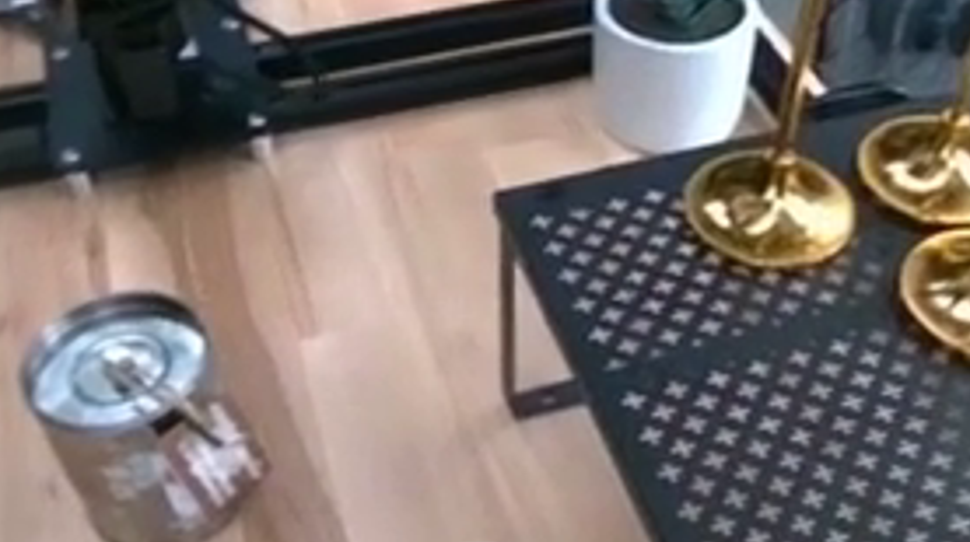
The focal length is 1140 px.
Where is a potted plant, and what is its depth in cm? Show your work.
Location: (670, 50)
Opposite edges: (597, 17), (754, 17)
Apparent size = 754 - 597 = 157 px
True size ≈ 9.3 cm
Depth = focal length × true size / apparent size = 1140 × 9.3 / 157 = 67.5 cm
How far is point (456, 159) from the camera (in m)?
0.69
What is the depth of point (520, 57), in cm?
74.0
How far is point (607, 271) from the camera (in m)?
0.44
